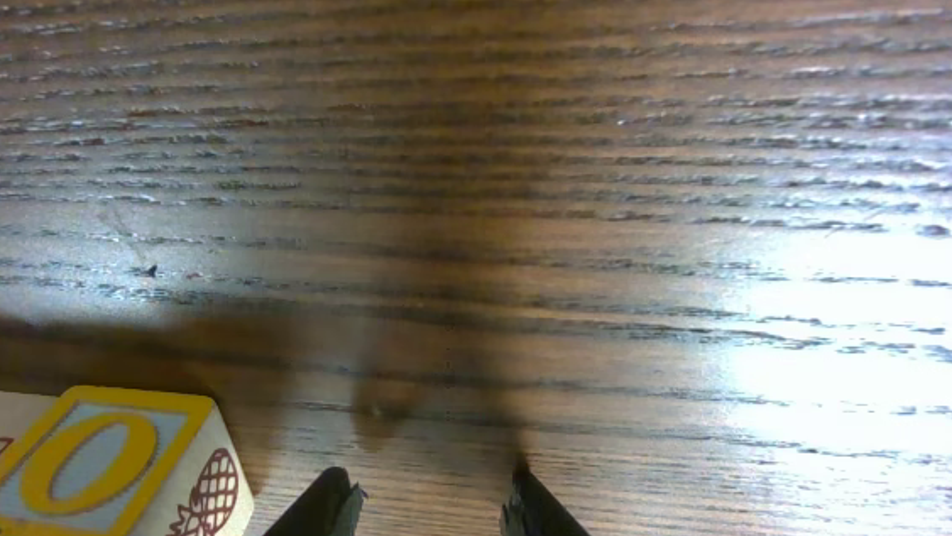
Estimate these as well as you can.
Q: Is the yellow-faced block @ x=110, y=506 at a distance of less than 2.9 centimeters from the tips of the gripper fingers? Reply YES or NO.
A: NO.
